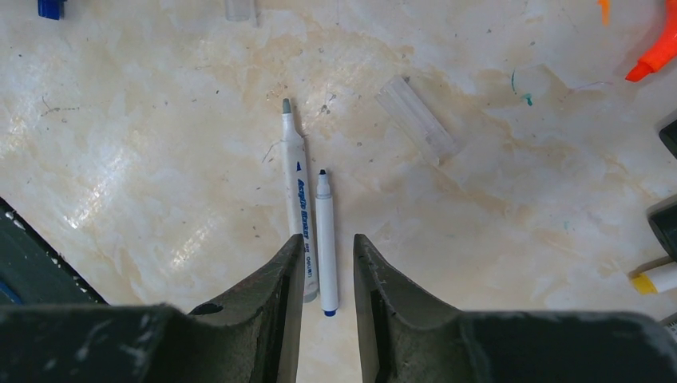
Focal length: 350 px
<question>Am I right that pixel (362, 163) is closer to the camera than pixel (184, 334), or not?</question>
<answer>No.</answer>
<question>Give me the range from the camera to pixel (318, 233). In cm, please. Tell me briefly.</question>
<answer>19.1cm, roughly.</answer>
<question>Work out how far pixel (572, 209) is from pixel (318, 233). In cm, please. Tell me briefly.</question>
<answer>It comes to 12.4cm.</answer>
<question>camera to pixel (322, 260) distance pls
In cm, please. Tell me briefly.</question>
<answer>The camera is 19.3cm from pixel (322, 260).</answer>
